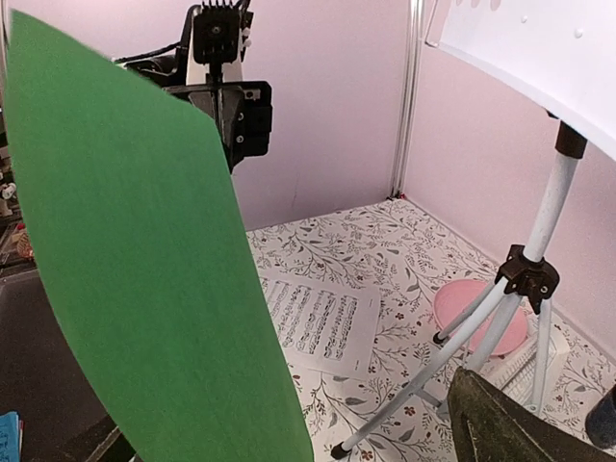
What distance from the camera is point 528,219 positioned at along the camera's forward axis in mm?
635

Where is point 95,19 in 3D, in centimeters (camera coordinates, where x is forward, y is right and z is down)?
(47.4, -43.5, -42.6)

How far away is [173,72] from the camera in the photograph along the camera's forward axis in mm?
312

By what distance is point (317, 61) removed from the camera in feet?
2.439

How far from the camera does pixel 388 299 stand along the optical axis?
622 millimetres

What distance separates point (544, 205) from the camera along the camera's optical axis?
214 millimetres

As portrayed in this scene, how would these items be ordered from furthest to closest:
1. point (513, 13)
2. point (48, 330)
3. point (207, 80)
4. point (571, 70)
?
1. point (48, 330)
2. point (207, 80)
3. point (513, 13)
4. point (571, 70)

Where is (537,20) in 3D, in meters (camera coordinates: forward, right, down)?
(0.156, 0.158, -0.144)

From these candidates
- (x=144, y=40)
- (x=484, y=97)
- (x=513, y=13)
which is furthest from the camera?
(x=484, y=97)

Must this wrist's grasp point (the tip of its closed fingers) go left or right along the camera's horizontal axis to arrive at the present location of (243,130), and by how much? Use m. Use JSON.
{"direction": "left", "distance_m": 0.059}

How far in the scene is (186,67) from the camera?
31.1 centimetres

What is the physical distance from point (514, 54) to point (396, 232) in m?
0.664

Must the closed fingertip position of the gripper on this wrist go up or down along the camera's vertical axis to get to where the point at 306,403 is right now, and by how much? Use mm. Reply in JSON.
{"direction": "down", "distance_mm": 202}

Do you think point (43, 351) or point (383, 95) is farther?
point (383, 95)

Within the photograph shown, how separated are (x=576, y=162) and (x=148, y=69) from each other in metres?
0.423

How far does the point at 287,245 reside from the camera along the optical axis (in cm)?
77.4

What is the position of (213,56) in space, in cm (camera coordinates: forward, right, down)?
(22.7, -7.6, -13.6)

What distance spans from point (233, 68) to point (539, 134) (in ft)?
2.115

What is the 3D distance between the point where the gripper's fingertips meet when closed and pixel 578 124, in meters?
0.181

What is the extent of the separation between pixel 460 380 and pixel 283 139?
78.4 cm

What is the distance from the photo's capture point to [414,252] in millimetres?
757

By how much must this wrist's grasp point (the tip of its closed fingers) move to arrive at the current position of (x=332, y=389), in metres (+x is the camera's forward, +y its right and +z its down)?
(0.361, 0.033, 0.189)

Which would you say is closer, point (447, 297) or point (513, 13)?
point (513, 13)

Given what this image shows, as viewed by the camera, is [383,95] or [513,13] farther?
[383,95]

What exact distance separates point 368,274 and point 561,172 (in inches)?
20.27

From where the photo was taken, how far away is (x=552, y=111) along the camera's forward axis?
0.144 meters

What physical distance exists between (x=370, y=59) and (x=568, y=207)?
617 mm
